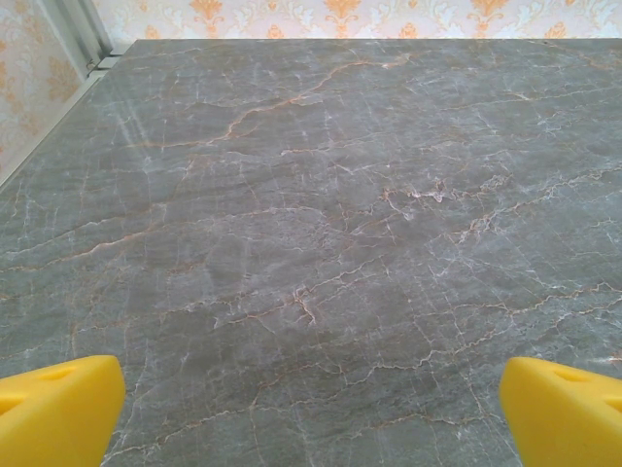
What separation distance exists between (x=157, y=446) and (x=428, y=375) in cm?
12.0

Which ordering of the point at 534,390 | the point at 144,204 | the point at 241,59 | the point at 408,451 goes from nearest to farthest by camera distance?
1. the point at 534,390
2. the point at 408,451
3. the point at 144,204
4. the point at 241,59

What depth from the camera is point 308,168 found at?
26.1 cm

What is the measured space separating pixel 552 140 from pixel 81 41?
471 mm

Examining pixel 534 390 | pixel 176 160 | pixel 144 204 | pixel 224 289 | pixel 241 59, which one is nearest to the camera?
pixel 534 390

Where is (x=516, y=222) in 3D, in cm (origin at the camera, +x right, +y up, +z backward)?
(12.2, 0.7, -22.1)

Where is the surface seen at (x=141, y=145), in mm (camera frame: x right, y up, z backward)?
(-126, 68, -290)

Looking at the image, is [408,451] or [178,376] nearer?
[408,451]

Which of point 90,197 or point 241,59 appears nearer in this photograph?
point 90,197

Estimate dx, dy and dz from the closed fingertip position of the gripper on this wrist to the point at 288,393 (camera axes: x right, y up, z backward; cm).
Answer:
(-0.9, -3.6, -7.5)

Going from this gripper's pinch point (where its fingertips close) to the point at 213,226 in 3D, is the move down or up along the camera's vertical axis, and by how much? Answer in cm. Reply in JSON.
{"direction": "up", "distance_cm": 4.0}

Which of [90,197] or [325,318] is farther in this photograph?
[90,197]

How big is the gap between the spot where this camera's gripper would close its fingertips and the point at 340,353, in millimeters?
89

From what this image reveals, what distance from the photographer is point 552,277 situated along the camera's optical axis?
7.73 inches

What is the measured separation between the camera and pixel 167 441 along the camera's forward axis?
0.522 feet

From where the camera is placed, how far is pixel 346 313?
0.627 ft

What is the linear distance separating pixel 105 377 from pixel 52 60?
441 millimetres

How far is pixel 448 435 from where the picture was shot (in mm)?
154

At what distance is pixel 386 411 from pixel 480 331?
6.0 centimetres

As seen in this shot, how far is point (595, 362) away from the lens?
0.553 feet

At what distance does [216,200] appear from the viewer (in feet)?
0.811

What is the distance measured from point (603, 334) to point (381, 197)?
0.131 m

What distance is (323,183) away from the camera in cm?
25.1

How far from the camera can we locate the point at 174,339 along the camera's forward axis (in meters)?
0.188

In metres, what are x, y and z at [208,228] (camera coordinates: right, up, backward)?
(-0.060, 0.004, -0.233)

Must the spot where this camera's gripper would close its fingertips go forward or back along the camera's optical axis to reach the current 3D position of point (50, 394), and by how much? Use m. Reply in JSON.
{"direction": "back", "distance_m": 0.022}

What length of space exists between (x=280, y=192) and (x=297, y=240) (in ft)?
0.139
